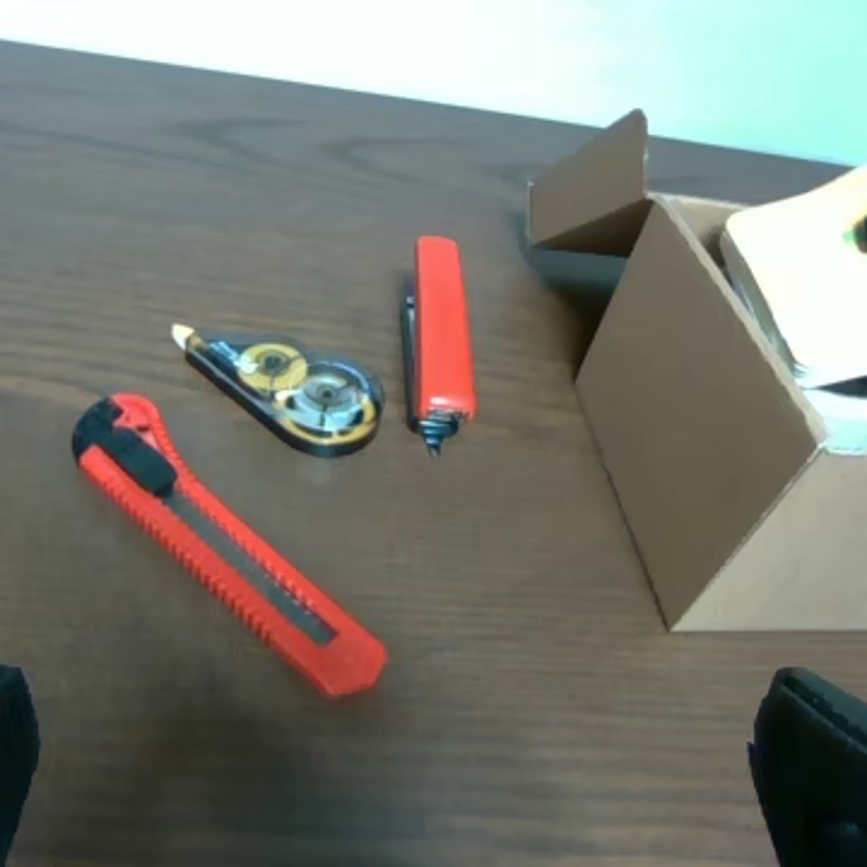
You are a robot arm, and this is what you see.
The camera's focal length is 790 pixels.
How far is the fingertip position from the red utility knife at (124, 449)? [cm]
20.7 centimetres
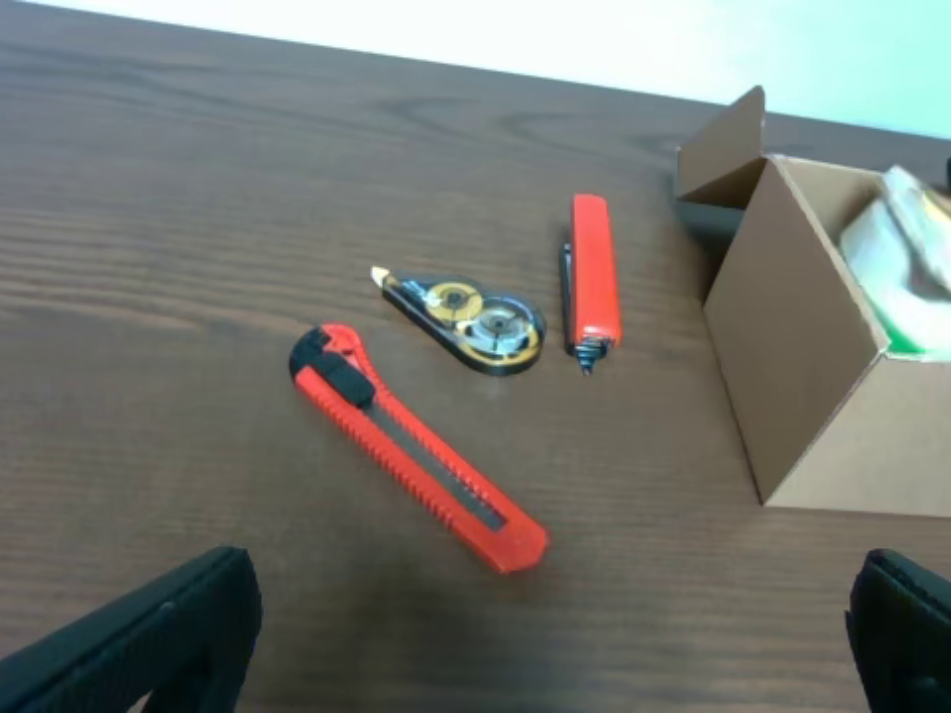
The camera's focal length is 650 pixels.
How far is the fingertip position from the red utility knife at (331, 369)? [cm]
20.7 centimetres
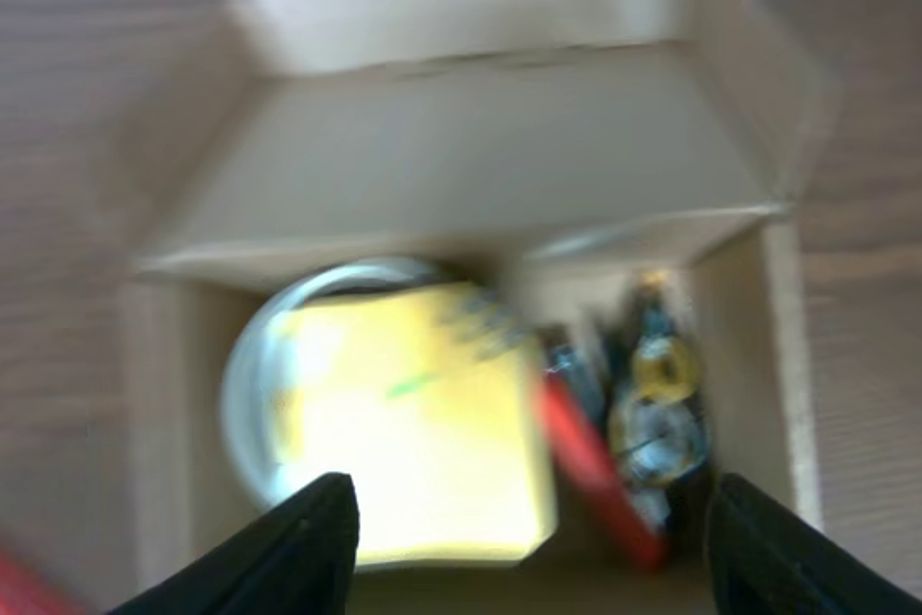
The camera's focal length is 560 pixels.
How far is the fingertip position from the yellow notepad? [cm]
7.5 centimetres
